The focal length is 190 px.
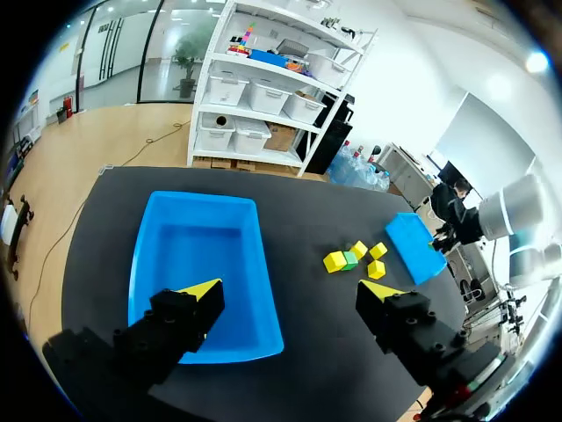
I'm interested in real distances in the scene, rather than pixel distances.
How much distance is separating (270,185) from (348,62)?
184.8 centimetres

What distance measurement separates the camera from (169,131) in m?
1.55

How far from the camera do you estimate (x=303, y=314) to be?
10.63 inches

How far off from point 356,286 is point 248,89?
158.7cm

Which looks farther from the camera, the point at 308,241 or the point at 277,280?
the point at 308,241

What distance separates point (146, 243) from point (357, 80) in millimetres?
2313

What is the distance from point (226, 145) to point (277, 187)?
45.81 inches

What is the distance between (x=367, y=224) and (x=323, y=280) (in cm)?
26.8

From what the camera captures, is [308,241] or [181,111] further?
[181,111]

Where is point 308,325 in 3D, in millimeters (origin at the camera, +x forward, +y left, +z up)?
(259, -31, -178)

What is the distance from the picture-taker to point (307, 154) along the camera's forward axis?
171.0cm

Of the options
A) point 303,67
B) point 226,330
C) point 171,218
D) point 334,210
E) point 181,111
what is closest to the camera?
point 226,330

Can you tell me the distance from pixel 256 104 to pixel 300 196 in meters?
1.11

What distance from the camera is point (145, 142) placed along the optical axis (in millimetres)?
1306

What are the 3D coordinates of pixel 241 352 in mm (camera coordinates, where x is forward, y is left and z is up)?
(151, 50, -144)

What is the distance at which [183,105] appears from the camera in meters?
2.06

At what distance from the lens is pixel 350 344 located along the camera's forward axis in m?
0.26

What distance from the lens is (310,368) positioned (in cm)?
20.7

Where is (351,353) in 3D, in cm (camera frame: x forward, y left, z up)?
(24.2, -10.8, -24.1)

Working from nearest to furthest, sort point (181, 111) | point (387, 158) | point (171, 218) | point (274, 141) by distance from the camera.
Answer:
point (171, 218) < point (274, 141) < point (181, 111) < point (387, 158)

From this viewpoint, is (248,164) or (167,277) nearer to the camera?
(167,277)

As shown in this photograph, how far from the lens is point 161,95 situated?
5.772 feet

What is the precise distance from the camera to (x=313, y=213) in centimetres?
44.8
